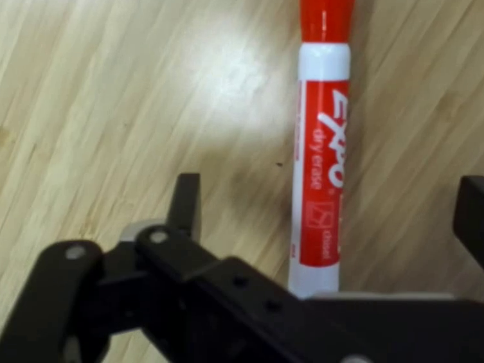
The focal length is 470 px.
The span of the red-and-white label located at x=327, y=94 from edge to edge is 1.3 centimeters.
